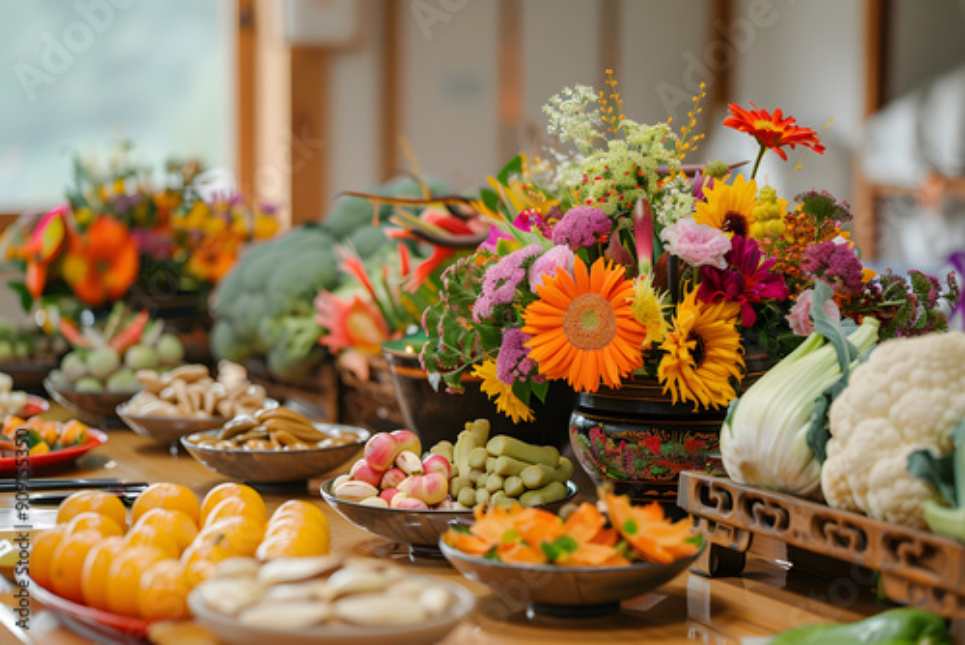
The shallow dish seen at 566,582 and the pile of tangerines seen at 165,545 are 0.31 metres apart.
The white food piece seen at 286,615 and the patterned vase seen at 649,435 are 0.45 metres apart.
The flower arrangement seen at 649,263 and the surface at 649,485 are 0.19 metres apart.
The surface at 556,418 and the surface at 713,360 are 0.25 metres apart.
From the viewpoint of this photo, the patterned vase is 1.46 metres away.
